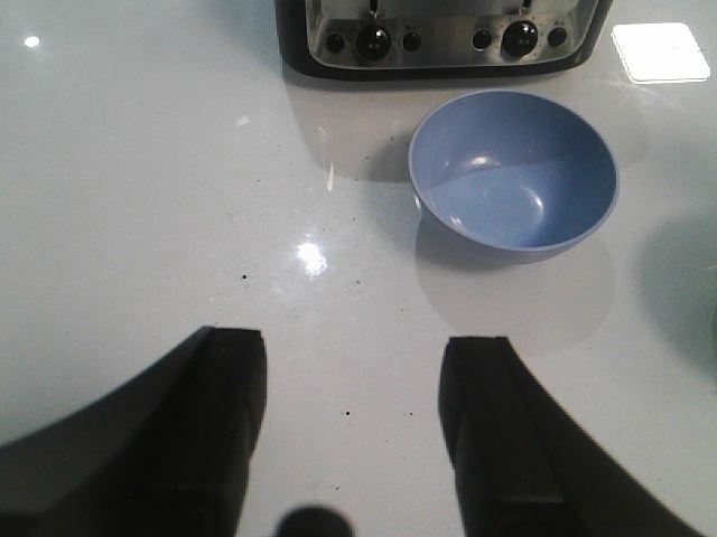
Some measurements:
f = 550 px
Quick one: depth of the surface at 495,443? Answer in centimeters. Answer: approx. 8.2 centimeters
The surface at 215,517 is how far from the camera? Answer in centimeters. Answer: approx. 7.8 centimeters
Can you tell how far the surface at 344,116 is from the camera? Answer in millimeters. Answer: approx. 458 millimeters
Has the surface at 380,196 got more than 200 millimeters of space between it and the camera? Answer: yes
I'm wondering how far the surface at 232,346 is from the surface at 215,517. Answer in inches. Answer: approx. 1.4 inches
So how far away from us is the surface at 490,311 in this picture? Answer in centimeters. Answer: approx. 36.5 centimeters
